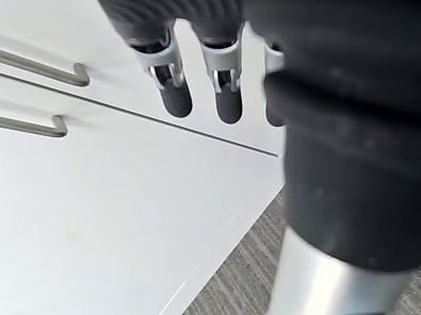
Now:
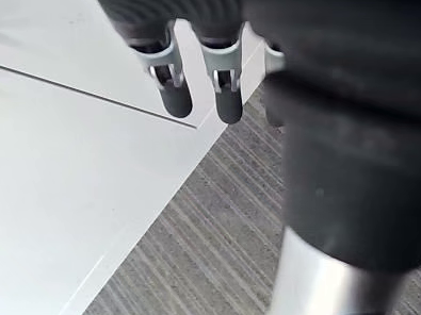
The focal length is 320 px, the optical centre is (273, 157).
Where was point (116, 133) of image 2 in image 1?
[201, 163]
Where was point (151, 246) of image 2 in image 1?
[229, 275]
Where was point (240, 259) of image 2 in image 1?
hidden
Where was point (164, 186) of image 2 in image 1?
[243, 215]
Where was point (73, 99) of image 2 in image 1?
[164, 132]
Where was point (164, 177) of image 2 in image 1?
[243, 206]
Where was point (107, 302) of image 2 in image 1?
out of view
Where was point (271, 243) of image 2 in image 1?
hidden
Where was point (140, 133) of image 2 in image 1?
[222, 163]
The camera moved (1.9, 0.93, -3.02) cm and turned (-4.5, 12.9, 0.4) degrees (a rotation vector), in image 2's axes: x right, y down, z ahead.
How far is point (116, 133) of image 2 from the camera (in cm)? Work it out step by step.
Same point in image 1: (201, 163)
Lens distortion: small
Corrected for the turn = (201, 163) rotated by (4.5, -12.9, -0.4) degrees = (120, 138)
Shift in y = 138 - 133 = 5 px, too small to triangulate
Estimated depth: about 50.7 cm
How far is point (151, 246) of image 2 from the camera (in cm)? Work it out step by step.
Same point in image 1: (229, 275)
Lens distortion: small
Corrected for the turn = (229, 275) rotated by (4.5, -12.9, -0.4) degrees = (155, 254)
Shift in y = 254 - 246 = 8 px, too small to triangulate
Estimated depth: about 77.7 cm
